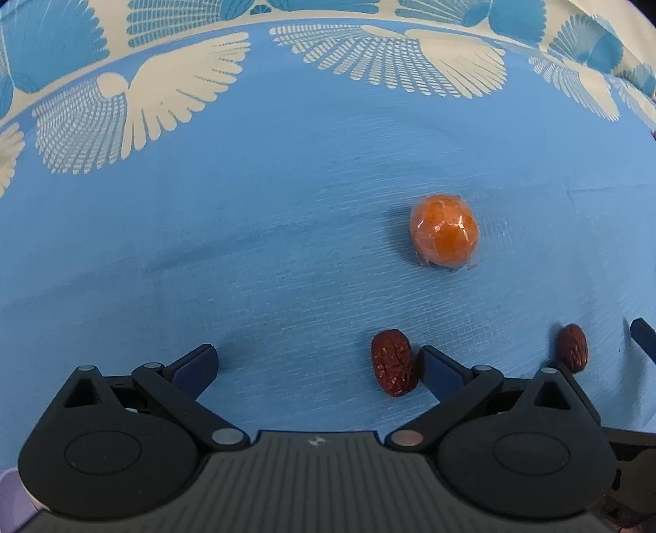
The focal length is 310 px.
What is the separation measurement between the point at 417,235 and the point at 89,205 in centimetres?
22.9

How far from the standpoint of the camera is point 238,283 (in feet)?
0.52

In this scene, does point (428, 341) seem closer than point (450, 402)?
No

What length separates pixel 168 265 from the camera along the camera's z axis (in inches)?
6.36

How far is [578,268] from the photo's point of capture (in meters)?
0.16

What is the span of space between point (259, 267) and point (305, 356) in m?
0.05

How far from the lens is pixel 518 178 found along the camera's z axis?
0.18 metres

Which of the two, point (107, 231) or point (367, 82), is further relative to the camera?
point (367, 82)

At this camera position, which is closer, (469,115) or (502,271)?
(502,271)

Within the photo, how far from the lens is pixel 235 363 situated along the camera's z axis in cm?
14.3

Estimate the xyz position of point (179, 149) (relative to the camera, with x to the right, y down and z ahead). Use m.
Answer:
(-0.102, -0.090, 0.193)

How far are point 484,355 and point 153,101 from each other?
0.32 m

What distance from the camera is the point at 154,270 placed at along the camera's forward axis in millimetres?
161

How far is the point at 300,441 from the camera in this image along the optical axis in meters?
0.06

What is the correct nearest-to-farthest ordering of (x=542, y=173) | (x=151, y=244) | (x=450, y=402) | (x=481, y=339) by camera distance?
(x=450, y=402)
(x=481, y=339)
(x=151, y=244)
(x=542, y=173)

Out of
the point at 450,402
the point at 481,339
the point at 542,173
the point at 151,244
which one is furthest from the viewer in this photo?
the point at 542,173

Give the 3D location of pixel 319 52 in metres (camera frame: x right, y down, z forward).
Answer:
(0.000, -0.208, 0.233)

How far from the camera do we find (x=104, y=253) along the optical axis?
0.17 meters

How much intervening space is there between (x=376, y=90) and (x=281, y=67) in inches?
3.46

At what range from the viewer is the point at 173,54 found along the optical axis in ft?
0.75

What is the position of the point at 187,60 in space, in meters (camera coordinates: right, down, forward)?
(-0.132, -0.213, 0.228)

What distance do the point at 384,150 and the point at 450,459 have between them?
18.6 centimetres

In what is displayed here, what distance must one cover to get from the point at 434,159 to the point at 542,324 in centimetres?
13.0
